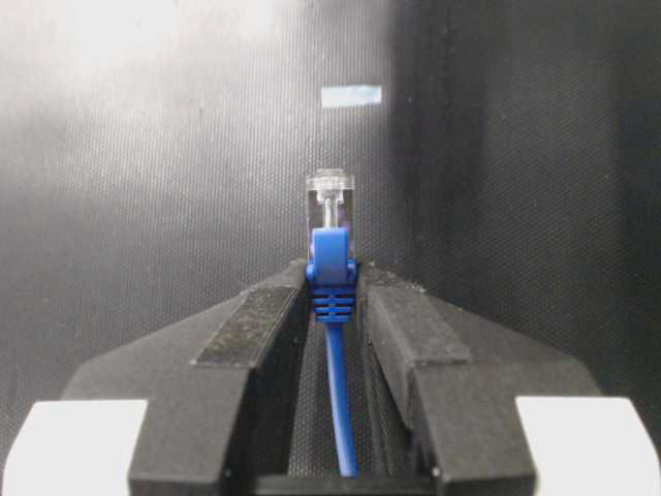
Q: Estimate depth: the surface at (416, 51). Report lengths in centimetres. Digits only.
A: 19.2
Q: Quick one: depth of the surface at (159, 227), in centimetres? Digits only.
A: 19.0
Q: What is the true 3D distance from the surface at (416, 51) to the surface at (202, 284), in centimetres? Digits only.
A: 9.0
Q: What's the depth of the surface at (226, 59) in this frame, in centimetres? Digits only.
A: 19.7
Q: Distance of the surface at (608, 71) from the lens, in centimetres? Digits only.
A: 18.6
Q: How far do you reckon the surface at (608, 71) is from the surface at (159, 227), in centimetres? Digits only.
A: 13.3
